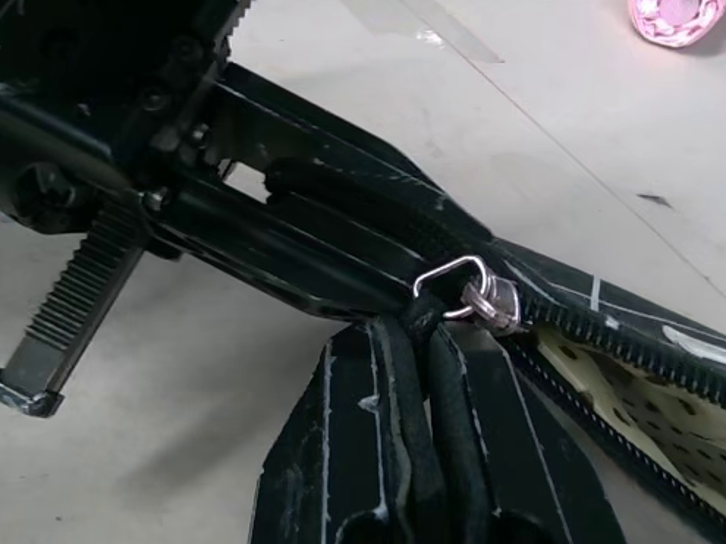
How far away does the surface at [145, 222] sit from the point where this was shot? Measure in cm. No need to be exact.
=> roughly 11 cm
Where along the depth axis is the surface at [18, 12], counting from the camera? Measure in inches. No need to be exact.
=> roughly 3 in
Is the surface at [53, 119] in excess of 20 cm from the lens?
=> no
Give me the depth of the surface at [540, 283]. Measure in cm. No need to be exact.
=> roughly 10 cm
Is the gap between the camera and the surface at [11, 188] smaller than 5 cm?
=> no
